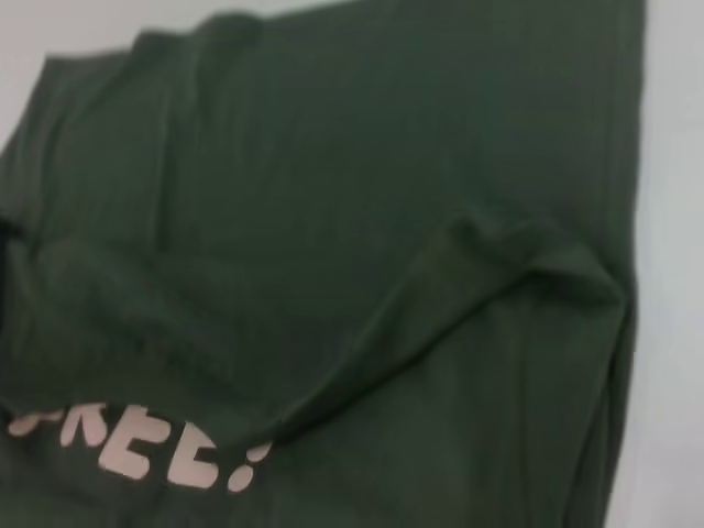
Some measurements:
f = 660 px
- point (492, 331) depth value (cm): 31
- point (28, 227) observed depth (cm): 50
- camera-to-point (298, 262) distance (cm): 38
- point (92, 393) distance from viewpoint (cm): 39
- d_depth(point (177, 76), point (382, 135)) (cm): 13
